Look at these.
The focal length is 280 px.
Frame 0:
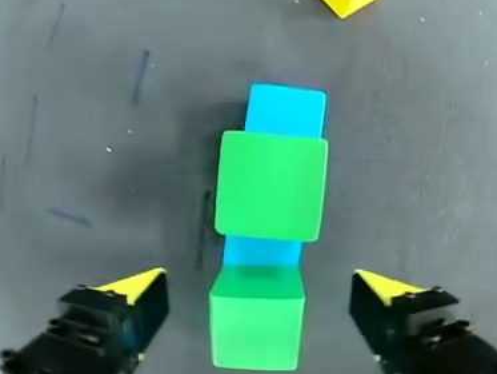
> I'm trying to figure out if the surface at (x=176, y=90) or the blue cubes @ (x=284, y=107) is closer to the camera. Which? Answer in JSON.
{"estimate": "blue cubes @ (x=284, y=107)"}
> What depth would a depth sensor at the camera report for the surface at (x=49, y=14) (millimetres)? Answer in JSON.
{"estimate_mm": 138}
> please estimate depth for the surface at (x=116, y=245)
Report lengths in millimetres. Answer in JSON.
{"estimate_mm": 146}
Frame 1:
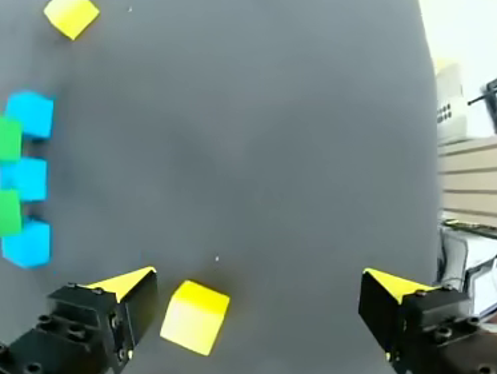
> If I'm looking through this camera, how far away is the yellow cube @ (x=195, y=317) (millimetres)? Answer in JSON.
{"estimate_mm": 139}
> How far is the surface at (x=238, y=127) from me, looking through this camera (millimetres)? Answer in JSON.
{"estimate_mm": 168}
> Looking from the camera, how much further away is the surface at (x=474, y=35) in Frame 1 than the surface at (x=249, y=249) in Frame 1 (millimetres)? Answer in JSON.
{"estimate_mm": 411}
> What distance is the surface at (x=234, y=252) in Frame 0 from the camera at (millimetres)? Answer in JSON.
{"estimate_mm": 110}
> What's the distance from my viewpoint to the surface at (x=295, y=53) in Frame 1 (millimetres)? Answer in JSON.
{"estimate_mm": 166}
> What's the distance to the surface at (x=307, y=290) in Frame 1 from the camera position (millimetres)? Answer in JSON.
{"estimate_mm": 166}
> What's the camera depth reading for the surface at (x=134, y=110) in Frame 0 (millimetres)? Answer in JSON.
{"estimate_mm": 139}
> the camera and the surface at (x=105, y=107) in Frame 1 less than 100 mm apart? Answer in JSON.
{"estimate": false}
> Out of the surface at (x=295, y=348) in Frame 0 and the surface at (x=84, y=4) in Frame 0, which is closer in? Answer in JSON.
{"estimate": "surface at (x=295, y=348) in Frame 0"}
